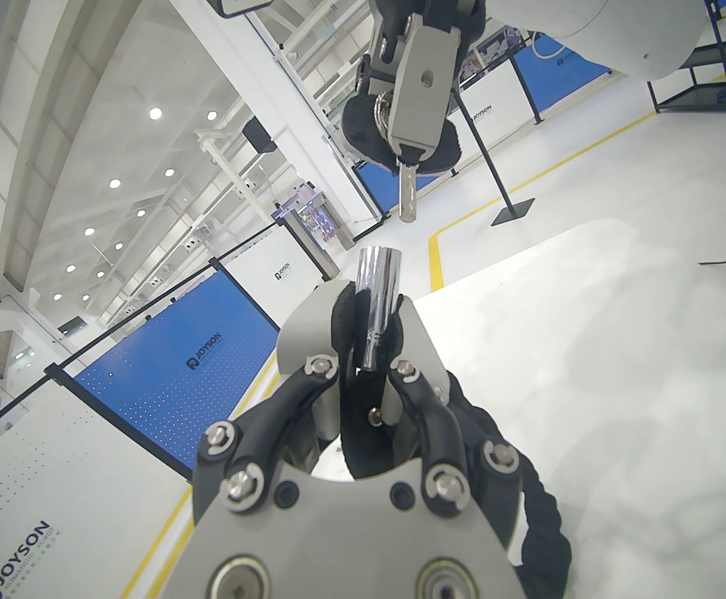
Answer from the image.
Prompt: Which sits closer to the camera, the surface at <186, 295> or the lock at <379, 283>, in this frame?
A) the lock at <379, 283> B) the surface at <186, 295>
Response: A)

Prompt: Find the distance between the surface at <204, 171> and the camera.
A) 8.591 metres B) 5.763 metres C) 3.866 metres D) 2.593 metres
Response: B)

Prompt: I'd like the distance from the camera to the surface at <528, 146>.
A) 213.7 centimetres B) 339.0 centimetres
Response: B)

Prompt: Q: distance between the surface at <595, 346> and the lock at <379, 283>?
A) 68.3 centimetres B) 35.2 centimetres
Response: B)

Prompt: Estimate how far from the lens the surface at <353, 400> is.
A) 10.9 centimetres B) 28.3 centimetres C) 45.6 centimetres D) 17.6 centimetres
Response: A)

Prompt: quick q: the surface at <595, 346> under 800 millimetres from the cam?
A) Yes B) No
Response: A)

